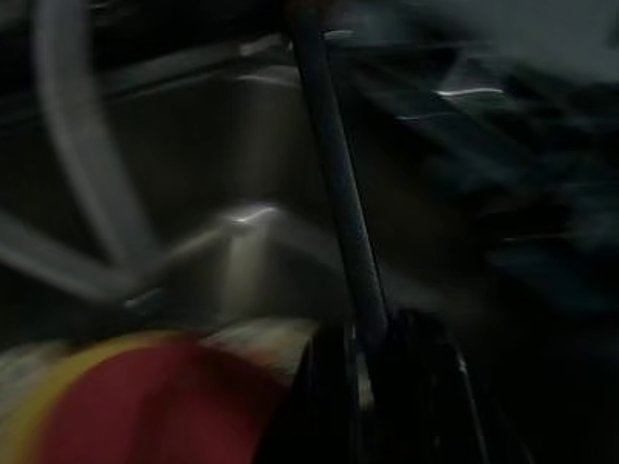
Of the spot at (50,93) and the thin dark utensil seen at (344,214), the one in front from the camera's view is the thin dark utensil seen at (344,214).
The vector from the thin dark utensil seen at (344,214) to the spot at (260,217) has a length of 23.7 inches.
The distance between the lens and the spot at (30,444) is 17.6 inches.
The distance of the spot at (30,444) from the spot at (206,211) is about 12.1 inches.
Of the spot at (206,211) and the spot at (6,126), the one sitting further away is the spot at (206,211).
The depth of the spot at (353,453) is 2.9 inches.
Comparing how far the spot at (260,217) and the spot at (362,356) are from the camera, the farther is the spot at (260,217).
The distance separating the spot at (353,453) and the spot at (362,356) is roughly 1.2 inches.
